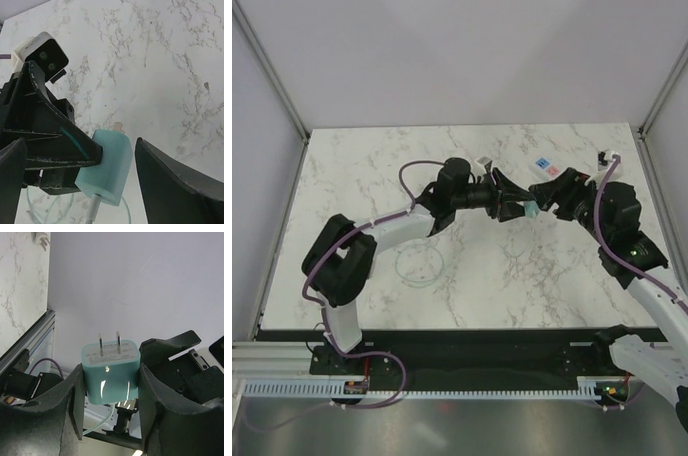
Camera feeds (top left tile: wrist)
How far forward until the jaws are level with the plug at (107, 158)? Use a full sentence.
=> The forward distance from the fingertips along the tool axis to the plug at (107, 158) is 0.6 centimeters.
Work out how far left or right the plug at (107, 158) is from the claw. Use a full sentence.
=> I need to move sideways to line up with the plug at (107, 158), and the move is 1.8 centimeters right.
